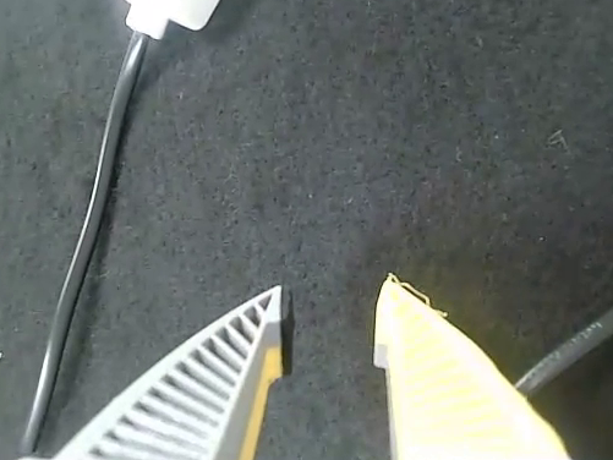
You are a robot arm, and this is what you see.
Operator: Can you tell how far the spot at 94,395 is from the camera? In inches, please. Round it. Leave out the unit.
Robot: 7
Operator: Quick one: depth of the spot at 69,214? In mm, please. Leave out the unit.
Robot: 188
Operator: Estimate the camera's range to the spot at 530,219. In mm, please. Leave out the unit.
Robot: 138
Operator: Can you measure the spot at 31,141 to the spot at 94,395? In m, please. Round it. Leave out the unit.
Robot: 0.09
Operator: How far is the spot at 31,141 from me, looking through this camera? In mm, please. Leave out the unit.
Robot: 198
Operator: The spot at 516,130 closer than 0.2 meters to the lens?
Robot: Yes
